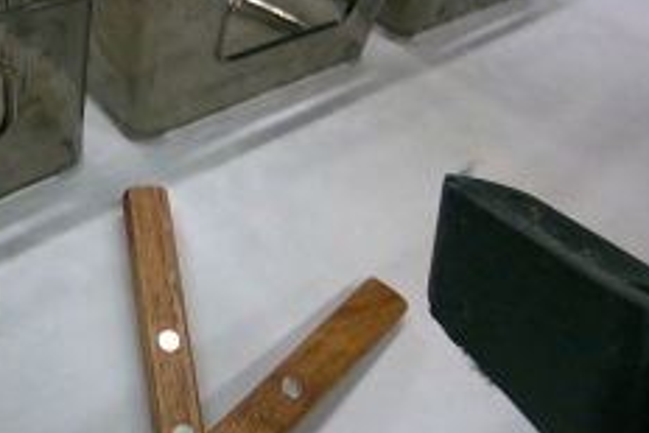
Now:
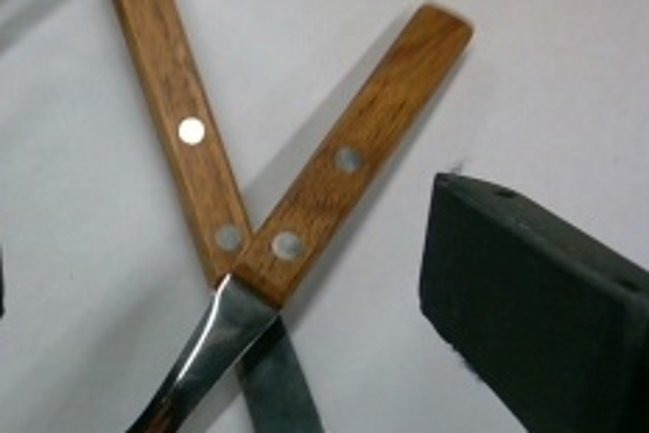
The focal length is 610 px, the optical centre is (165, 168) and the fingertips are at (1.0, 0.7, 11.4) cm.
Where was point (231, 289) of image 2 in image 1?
out of view
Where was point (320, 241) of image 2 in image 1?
out of view
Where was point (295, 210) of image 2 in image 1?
[242, 420]
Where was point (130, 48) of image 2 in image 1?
[132, 266]
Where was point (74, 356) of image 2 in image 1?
out of view
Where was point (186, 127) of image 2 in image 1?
[164, 336]
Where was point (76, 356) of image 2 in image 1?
out of view
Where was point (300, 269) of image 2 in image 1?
out of view
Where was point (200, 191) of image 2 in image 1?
[167, 392]
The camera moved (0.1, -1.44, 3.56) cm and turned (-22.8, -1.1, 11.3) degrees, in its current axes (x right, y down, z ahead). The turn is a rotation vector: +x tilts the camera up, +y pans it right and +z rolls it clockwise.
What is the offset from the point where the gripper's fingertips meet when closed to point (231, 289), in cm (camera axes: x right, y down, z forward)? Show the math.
Match in image 1: out of view, so can't triangulate
Depth ≈ 12.4 cm
Right of the camera = (x - centre x) · depth / focal length = (231 - 165) · 12.4 / 610 = 1.3 cm
Down from the camera = (y - centre y) · depth / focal length = (289 - 168) · 12.4 / 610 = 2.5 cm
From the fingertips = (right, down, depth) - fingertips = (1.3, 2.5, 12.4) - (1.0, 0.7, 11.4) = (0.3, 1.8, 1.0) cm
Between the fingers? no
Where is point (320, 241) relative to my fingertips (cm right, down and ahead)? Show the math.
Match in image 1: out of view, so can't triangulate
Depth ≈ 12.7 cm
Right of the camera = (x - centre x) · depth / focal length = (320 - 165) · 12.7 / 610 = 3.2 cm
Down from the camera = (y - centre y) · depth / focal length = (241 - 168) · 12.7 / 610 = 1.5 cm
From the fingertips = (right, down, depth) - fingertips = (3.2, 1.5, 12.7) - (1.0, 0.7, 11.4) = (2.2, 0.8, 1.3) cm
Between the fingers? maybe
